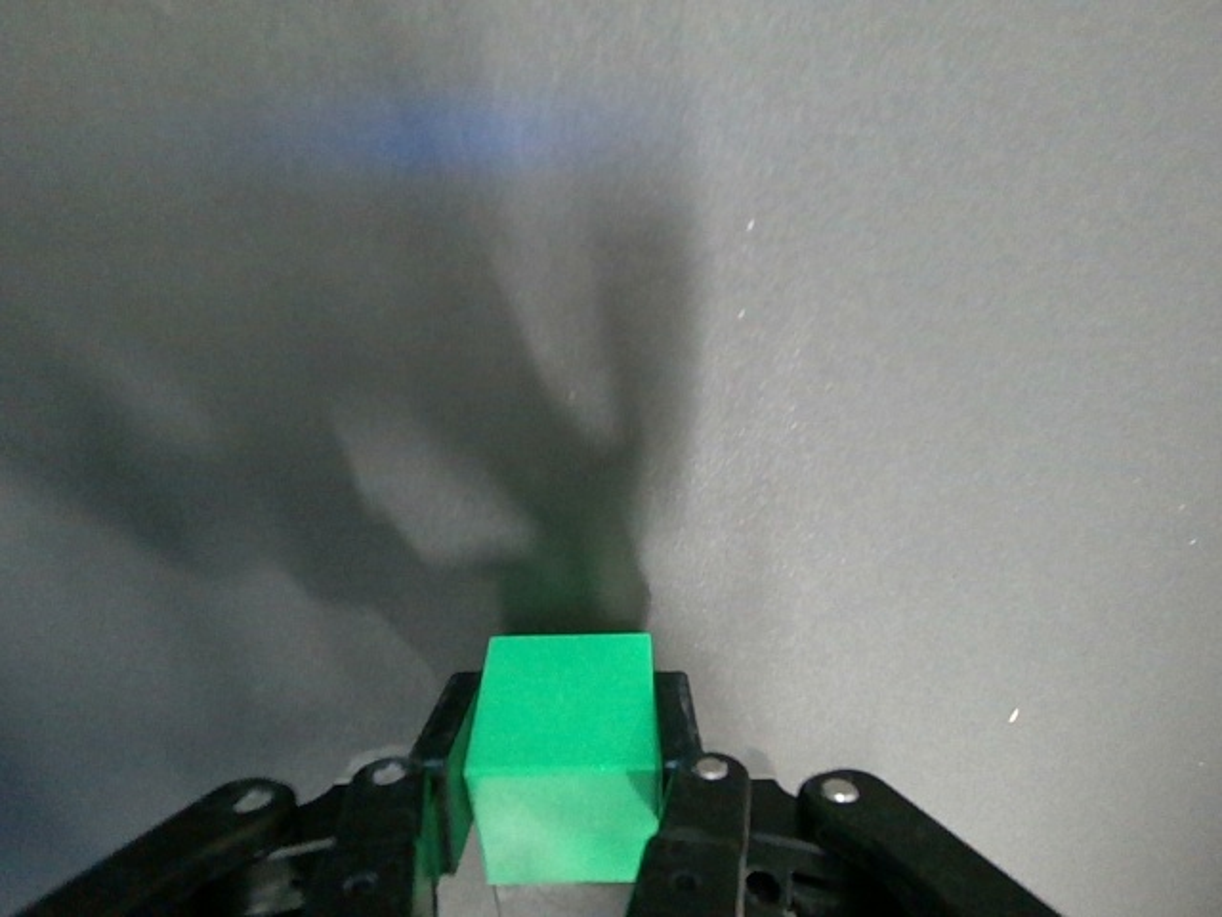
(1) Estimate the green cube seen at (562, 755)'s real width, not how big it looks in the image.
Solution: 34 millimetres.
